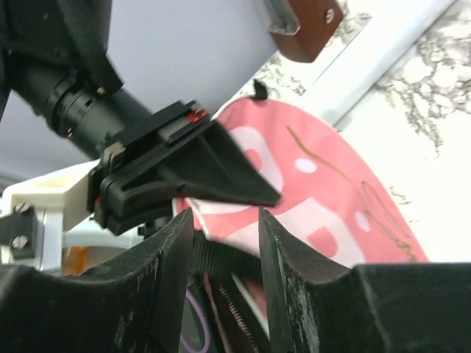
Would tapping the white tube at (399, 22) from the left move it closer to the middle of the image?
no
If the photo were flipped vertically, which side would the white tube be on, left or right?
right
